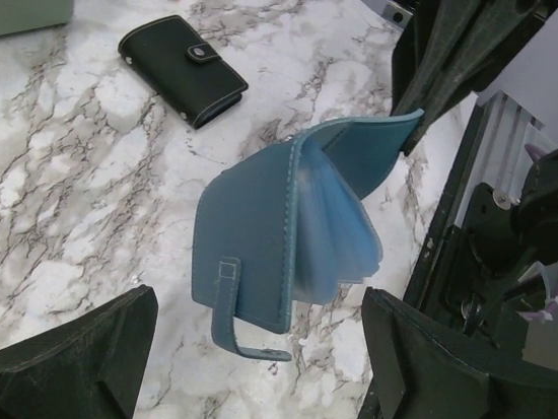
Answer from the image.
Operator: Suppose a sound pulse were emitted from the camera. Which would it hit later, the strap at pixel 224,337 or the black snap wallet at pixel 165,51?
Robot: the black snap wallet
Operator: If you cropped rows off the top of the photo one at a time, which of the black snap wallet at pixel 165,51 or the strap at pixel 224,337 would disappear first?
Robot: the black snap wallet
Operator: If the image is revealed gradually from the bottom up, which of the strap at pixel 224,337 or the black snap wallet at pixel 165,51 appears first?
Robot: the strap
